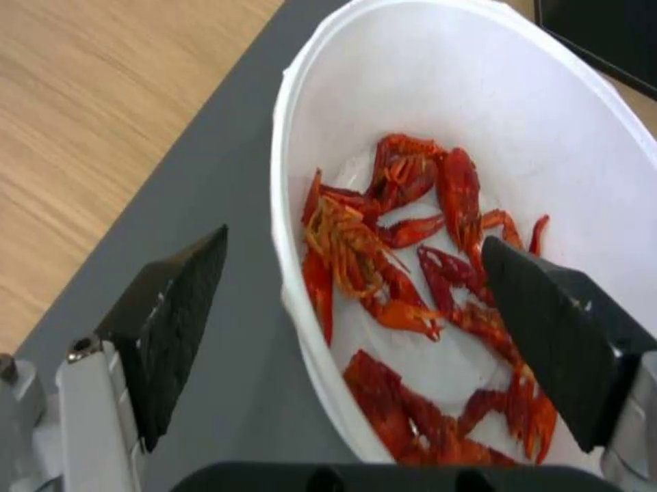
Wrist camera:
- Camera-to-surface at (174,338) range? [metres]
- Around 0.089 meters
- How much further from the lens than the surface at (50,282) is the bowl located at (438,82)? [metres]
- Around 0.051 meters
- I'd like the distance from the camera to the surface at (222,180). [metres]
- Around 0.232 meters
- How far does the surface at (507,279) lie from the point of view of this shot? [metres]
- Around 0.117 meters
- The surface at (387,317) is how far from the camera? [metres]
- Around 0.209 meters
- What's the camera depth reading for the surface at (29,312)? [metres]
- Around 0.180 meters
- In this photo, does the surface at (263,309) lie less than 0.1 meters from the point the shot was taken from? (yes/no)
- No
